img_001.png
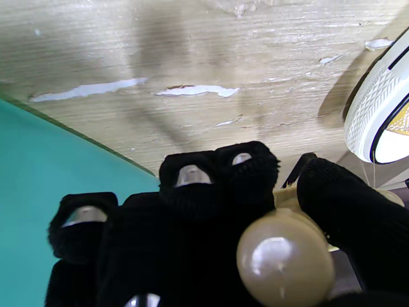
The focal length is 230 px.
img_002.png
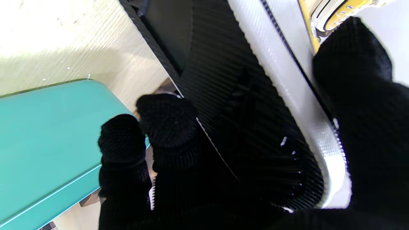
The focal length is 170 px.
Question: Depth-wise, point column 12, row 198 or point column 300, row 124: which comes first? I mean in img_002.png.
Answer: Going with point column 300, row 124.

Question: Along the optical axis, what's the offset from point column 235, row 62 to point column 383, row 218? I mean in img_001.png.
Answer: Something like -3.2 inches.

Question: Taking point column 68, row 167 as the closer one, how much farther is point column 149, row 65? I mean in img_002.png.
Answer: Point column 149, row 65 sits 8.0 inches further back.

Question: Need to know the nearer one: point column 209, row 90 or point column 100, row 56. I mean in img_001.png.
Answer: Point column 100, row 56 is in front.

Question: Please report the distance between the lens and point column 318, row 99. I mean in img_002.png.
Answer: It's roughly 2.6 inches from the lens.

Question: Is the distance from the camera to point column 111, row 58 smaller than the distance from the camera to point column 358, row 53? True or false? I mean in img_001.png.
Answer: True

